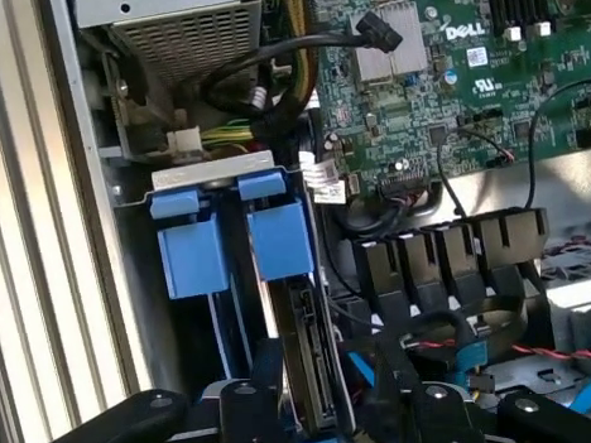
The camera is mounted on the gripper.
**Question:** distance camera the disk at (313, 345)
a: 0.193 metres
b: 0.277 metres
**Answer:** a: 0.193 metres

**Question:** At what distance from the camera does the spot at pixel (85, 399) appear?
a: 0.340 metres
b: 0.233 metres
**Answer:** a: 0.340 metres

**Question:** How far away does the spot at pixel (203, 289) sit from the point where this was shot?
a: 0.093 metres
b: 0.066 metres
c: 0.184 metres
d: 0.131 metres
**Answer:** c: 0.184 metres

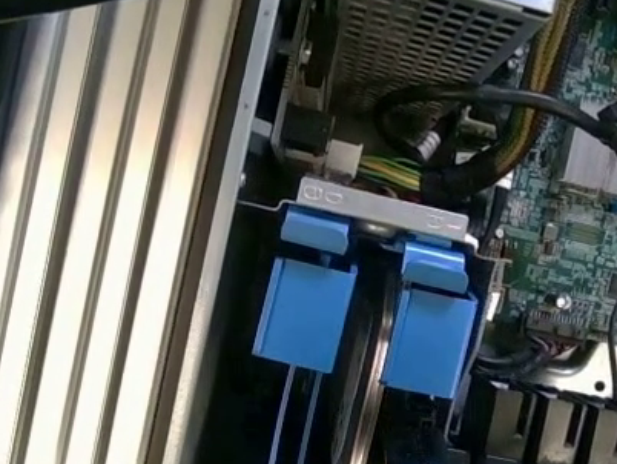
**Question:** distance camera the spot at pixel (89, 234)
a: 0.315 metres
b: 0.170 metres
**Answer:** a: 0.315 metres

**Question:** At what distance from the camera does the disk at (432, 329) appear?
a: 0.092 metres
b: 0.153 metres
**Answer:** b: 0.153 metres

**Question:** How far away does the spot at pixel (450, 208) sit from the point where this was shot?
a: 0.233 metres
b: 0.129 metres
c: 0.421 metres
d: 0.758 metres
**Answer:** a: 0.233 metres

